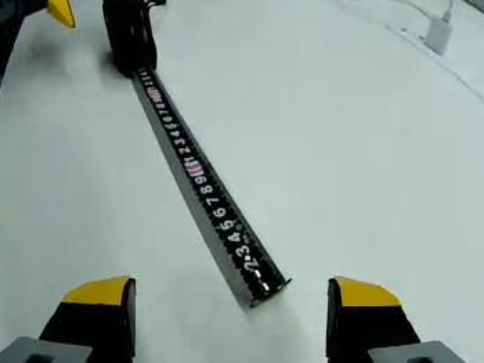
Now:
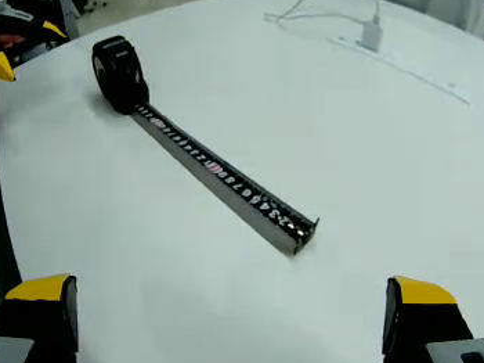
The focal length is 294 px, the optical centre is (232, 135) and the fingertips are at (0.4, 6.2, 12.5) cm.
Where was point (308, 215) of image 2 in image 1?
[280, 269]
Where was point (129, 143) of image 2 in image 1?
[122, 113]
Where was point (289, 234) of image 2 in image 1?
[249, 286]
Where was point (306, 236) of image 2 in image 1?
[271, 292]
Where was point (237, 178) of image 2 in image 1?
[215, 189]
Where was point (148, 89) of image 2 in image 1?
[157, 51]
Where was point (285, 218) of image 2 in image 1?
[254, 260]
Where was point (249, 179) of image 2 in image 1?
[229, 195]
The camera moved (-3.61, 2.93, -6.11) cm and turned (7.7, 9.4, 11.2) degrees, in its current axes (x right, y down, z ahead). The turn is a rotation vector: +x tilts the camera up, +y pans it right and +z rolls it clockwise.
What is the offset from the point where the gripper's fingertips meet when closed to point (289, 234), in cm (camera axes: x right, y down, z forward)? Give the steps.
Match in image 1: (249, 286)
Lens distortion: large, but it has little effect on this depth
Without the rotation = (249, 286) rotated by (-7.7, -9.4, -11.2) degrees = (236, 337)
Parallax in y = 337 - 234 = 103 px
Pixels from centre = 337 - 135 = 202 px
Depth = (focal length * move down - pixels from centre * move ahead) / parallax = (294 * 2.93 - 202 * (-6.11)) / 103 = (861.42 - (-1234.22)) / 103 = 2095.64 / 103 = 20.3 cm
Right of the camera ≈ 4.2 cm
Down from the camera ≈ 7.3 cm
Offset = (right, down, depth) - fingertips = (4.2, 7.3, 20.3) - (0.4, 6.2, 12.5) = (3.8, 1.1, 7.8) cm
If I closed now, would that point be between the fingertips? no
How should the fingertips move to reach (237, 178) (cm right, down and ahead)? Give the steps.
Match in image 1: (215, 189)
Lens distortion: small
Without the rotation = (215, 189) rotated by (-7.7, -9.4, -11.2) degrees = (180, 240)
Parallax in y = 240 - 178 = 62 px
Pixels from centre = 240 - 135 = 105 px
Depth = (focal length * move down - pixels from centre * move ahead) / parallax = (294 * 2.93 - 105 * (-6.11)) / 62 = (861.42 - (-641.55)) / 62 = 1502.97 / 62 = 24.2 cm
Right of the camera = (x - centre x) * depth / focal length = (237 - 232) * 24.2 / 294 = 0.4 cm
Down from the camera = (y - centre y) * depth / focal length = (178 - 135) * 24.2 / 294 = 3.5 cm
Offset = (right, down, depth) - fingertips = (0.4, 3.5, 24.2) - (0.4, 6.2, 12.5) = (0.0, -2.7, 11.7) cm
If I closed now, would that point be between the fingertips? no
